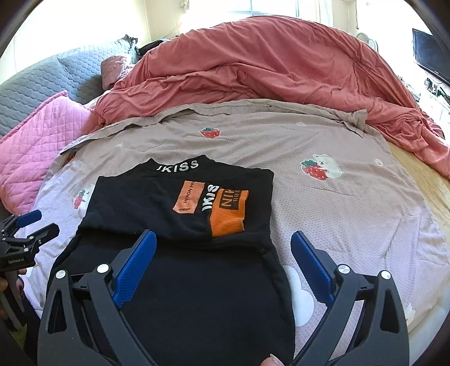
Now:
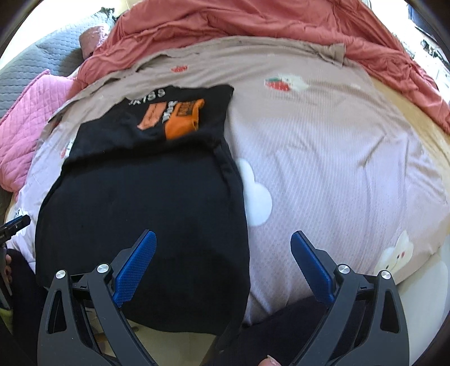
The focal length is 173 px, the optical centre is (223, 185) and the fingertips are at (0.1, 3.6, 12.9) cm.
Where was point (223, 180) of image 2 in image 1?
[274, 288]
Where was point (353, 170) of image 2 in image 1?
[376, 263]
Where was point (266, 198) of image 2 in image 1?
[309, 302]
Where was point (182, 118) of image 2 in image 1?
[228, 213]
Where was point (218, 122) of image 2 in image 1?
[266, 222]
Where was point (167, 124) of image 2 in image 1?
[211, 217]
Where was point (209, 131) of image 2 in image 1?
[258, 234]
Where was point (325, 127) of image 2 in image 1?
[357, 222]
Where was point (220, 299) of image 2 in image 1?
out of view
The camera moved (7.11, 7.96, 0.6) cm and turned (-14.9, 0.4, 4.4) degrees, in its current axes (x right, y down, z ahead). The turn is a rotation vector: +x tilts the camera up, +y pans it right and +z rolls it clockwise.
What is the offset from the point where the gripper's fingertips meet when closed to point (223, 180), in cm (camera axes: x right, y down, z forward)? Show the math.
Match in image 1: (274, 288)
Lens distortion: too large to triangulate
Depth ≈ 20.5 cm
Right of the camera = (x - centre x) × depth / focal length = (223 - 223) × 20.5 / 173 = 0.0 cm
Down from the camera = (y - centre y) × depth / focal length = (180 - 185) × 20.5 / 173 = -0.6 cm
From the fingertips = (right, down, depth) - fingertips = (0.0, -0.6, 20.5) - (0.1, 3.6, 12.9) = (-0.1, -4.2, 7.6) cm
Between the fingers? no
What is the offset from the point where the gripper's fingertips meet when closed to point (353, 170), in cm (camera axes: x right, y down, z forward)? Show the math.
Match in image 1: (376, 263)
Lens distortion: too large to triangulate
Depth ≈ 18.9 cm
Right of the camera ≈ 18.0 cm
Down from the camera ≈ -2.0 cm
From the fingertips = (right, down, depth) - fingertips = (18.0, -2.0, 18.9) - (0.1, 3.6, 12.9) = (17.9, -5.6, 6.0) cm
Between the fingers? no
